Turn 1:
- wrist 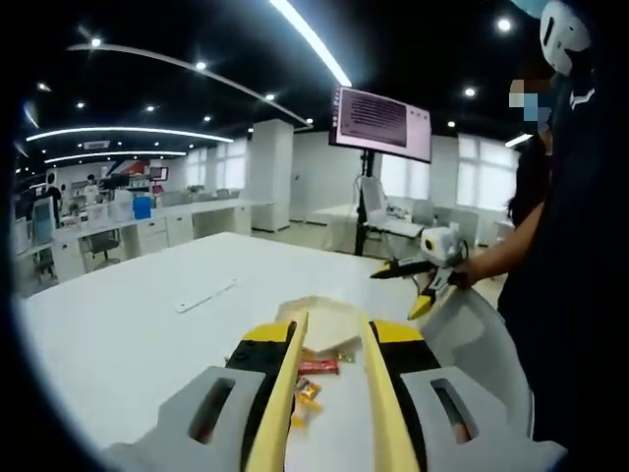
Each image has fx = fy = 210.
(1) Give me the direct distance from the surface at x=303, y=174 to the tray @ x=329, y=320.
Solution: 5.06 m
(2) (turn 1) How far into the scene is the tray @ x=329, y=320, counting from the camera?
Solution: 0.49 m
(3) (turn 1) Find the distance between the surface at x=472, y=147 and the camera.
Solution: 3.78 m
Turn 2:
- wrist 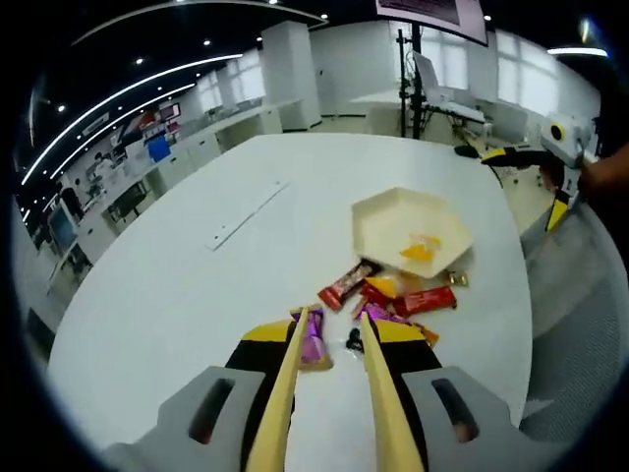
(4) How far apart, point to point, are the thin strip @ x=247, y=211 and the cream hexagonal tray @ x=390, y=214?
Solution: 0.32 m
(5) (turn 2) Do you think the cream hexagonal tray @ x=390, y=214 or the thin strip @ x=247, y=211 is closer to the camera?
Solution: the cream hexagonal tray
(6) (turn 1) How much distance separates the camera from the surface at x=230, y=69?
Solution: 2.19 m
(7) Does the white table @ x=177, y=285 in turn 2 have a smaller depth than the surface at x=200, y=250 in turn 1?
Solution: yep
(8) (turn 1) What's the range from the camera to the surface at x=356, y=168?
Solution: 4.75 m
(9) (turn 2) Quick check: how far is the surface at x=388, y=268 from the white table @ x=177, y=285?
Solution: 0.38 m
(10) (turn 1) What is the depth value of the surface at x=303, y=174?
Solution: 5.19 m
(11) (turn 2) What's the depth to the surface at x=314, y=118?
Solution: 4.11 m
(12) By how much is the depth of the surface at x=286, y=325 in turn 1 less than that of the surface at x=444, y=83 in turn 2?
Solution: 2.81 m
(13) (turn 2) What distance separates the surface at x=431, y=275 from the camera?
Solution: 0.24 m
